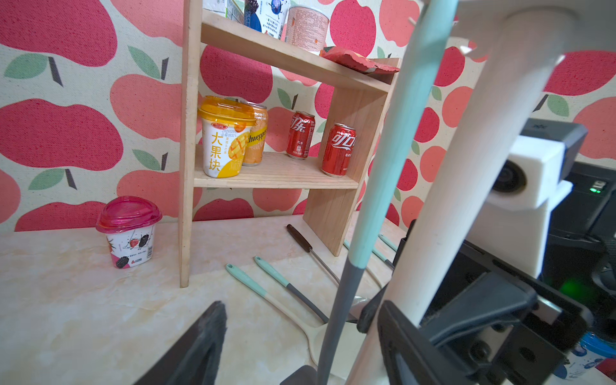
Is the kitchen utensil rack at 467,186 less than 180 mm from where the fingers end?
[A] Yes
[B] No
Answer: A
